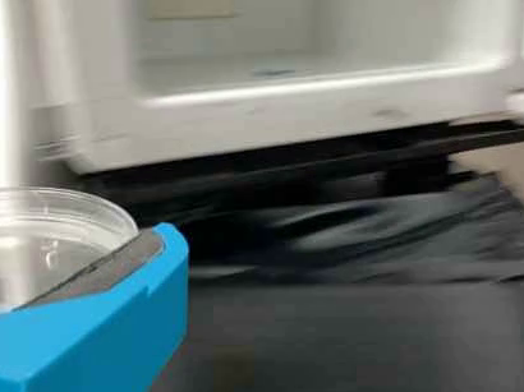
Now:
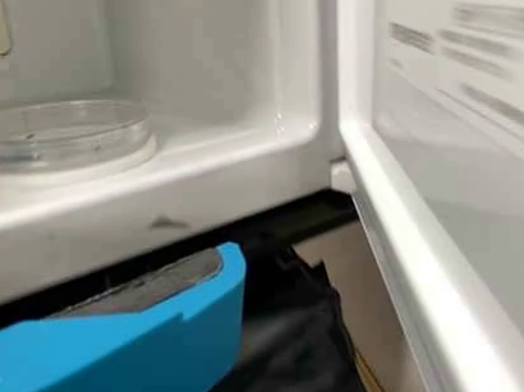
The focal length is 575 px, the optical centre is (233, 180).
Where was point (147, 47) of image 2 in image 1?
[346, 12]
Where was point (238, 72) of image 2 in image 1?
[433, 22]
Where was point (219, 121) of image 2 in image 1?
[412, 62]
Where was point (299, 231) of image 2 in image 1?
[481, 139]
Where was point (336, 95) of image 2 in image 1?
[521, 34]
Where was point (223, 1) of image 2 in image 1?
out of view
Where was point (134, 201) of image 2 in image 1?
[366, 93]
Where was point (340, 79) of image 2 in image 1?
out of view
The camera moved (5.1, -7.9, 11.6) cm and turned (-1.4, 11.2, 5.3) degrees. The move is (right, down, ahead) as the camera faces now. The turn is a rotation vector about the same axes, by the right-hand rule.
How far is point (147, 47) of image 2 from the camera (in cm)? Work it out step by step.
Match in image 1: (346, 12)
Lens distortion: small
With the camera's turn undone = (346, 12) rotated by (1.4, -11.2, -5.3) degrees = (216, -5)
Shift in x = 216 − 147 = 69 px
Pixels from centre = 216 − 233 = -17 px
Depth = (focal length × move right − pixels from centre × move ahead) / shift = (575 × 5.1 − (-17) × 11.6) / 69 = (2932.5 − (-197.2)) / 69 = 3129.7 / 69 = 45.4 cm
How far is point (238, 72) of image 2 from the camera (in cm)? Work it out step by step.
Match in image 1: (433, 22)
Lens distortion: small
With the camera's turn undone = (433, 22) rotated by (1.4, -11.2, -5.3) degrees = (299, 2)
Shift in y = 2 − 72 = -70 px
Pixels from centre = 2 − 180 = -178 px
Depth = (focal length × move down − pixels from centre × move ahead) / shift = (575 × (-7.9) − (-178) × 11.6) / (-70) = (-4542.5 − (-2064.8)) / (-70) = -2477.7 / (-70) = 35.4 cm
